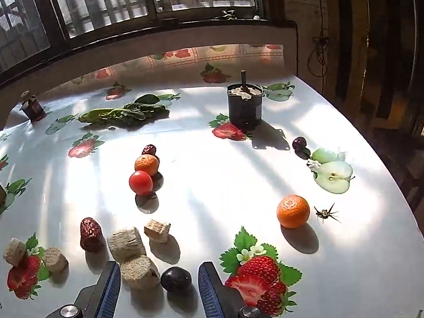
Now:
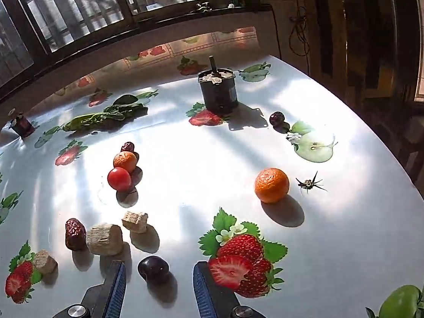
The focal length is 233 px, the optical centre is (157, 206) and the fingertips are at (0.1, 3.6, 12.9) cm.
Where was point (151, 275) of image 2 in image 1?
[177, 286]
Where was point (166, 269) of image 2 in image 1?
[189, 281]
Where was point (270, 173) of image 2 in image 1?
[294, 200]
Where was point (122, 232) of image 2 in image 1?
[142, 239]
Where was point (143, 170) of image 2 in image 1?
[163, 176]
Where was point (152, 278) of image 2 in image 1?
[177, 289]
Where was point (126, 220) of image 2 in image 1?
[150, 228]
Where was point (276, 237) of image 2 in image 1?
[292, 261]
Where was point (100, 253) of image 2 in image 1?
[121, 259]
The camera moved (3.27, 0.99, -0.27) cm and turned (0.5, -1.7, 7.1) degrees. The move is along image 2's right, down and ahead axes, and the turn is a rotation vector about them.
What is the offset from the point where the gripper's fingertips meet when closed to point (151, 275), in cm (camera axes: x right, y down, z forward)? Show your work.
In image 1: (177, 286)
Lens distortion: small
Without the rotation = (177, 286) rotated by (-0.5, 1.7, -7.1) degrees = (194, 285)
Shift in x = 194 - 151 = 43 px
Pixels from centre = 194 - 157 = 37 px
Depth = (focal length * move right - pixels from centre * move ahead) / shift = (233 * 3.27 - 37 * (-0.27)) / 43 = (761.91 - (-9.99)) / 43 = 771.9 / 43 = 18.0 cm
Right of the camera: about -0.5 cm
Down from the camera: about 5.5 cm
Offset = (right, down, depth) - fingertips = (-0.5, 5.5, 18.0) - (0.1, 3.6, 12.9) = (-0.6, 1.9, 5.1) cm
Would closing now pinch that exact spot? no
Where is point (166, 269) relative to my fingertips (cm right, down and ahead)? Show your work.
In image 1: (189, 281)
Lens distortion: small
Without the rotation = (189, 281) rotated by (-0.5, 1.7, -7.1) degrees = (205, 279)
Shift in x = 205 - 166 = 39 px
Pixels from centre = 205 - 157 = 48 px
Depth = (focal length * move right - pixels from centre * move ahead) / shift = (233 * 3.27 - 48 * (-0.27)) / 39 = (761.91 - (-12.96)) / 39 = 774.87 / 39 = 19.9 cm
Right of the camera = (x - centre x) * depth / focal length = (166 - 157) * 19.9 / 233 = 0.8 cm
Down from the camera = (y - centre y) * depth / focal length = (269 - 206) * 19.9 / 233 = 5.4 cm
Offset = (right, down, depth) - fingertips = (0.8, 5.4, 19.9) - (0.1, 3.6, 12.9) = (0.7, 1.8, 7.0) cm
Would closing now pinch that exact spot? no
